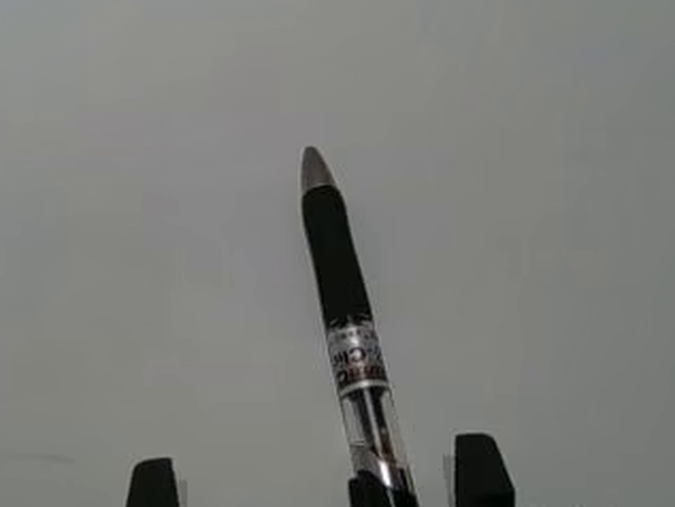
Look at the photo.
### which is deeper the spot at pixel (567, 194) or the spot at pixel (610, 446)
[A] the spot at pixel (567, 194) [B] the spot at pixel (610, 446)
A

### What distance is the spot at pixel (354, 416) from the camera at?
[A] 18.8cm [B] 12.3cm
A

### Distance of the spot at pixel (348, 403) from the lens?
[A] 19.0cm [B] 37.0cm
A

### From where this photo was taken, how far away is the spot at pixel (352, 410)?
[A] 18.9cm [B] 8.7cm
A

